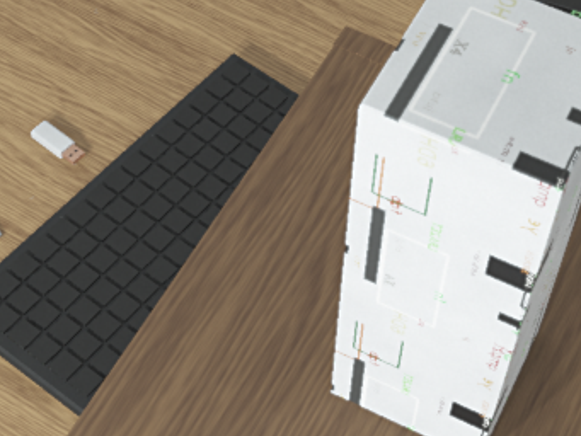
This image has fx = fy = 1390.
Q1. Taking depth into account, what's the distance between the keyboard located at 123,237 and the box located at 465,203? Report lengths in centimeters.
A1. 59cm.

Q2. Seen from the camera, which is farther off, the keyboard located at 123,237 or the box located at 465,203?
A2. The keyboard.

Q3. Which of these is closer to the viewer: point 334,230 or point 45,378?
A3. Point 334,230.

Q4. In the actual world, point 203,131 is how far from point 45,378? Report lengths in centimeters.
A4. 23cm.

